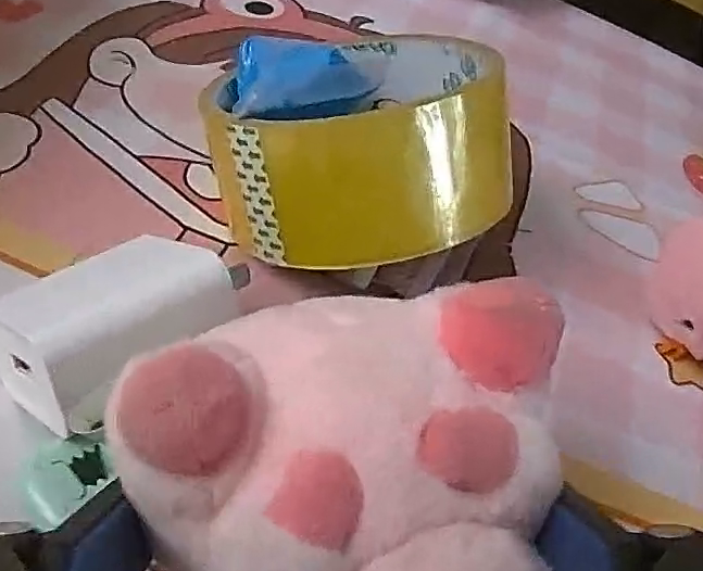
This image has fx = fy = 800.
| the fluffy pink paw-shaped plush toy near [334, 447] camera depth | 11.8 cm |
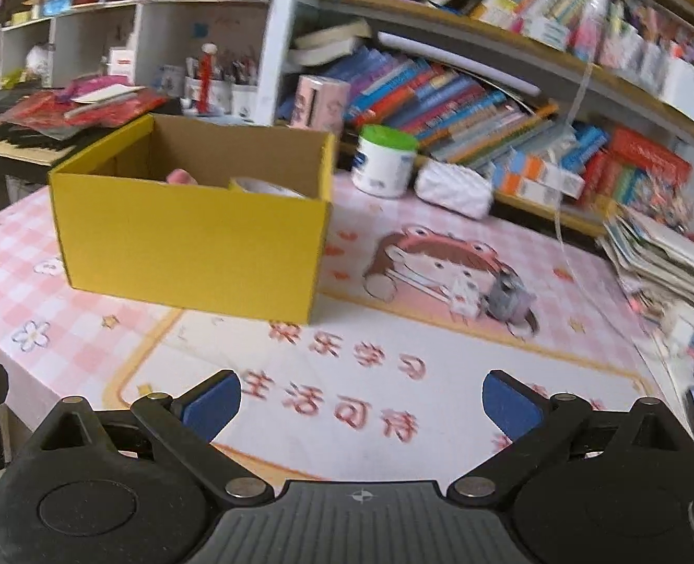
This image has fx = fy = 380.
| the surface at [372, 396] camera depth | 29.1 cm |
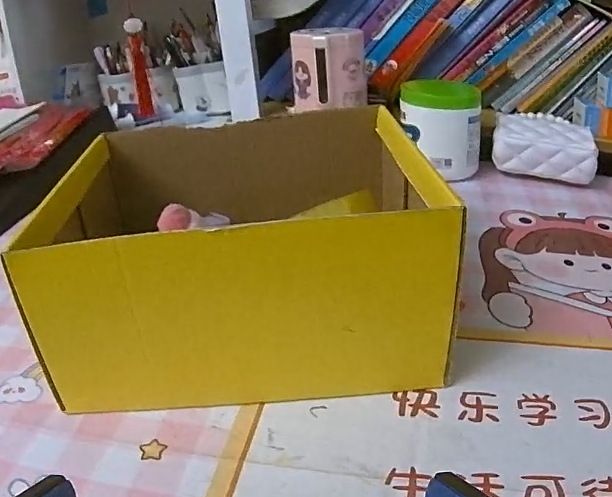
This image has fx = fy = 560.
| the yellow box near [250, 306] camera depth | 29.0 cm |
